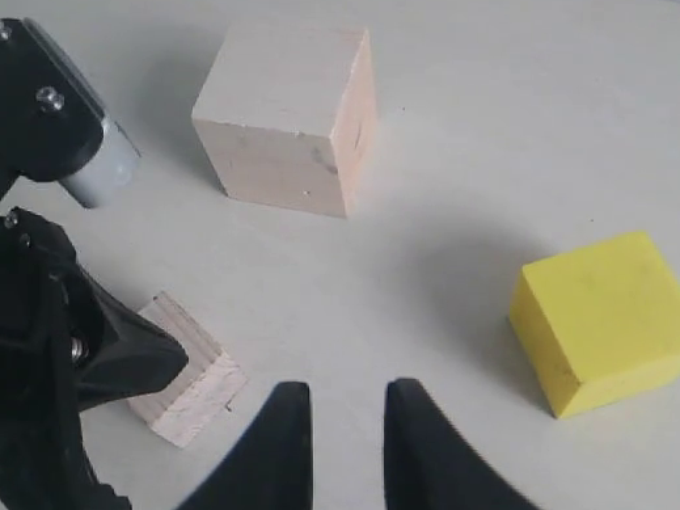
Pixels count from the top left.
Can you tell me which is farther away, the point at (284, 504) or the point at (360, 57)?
point at (360, 57)

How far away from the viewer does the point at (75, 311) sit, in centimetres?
23.9

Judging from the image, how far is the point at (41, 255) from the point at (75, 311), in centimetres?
2.4

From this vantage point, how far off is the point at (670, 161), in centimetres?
39.2

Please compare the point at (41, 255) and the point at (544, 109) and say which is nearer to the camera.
point at (41, 255)

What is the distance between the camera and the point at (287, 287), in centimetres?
38.3

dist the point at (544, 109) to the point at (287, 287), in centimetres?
20.4

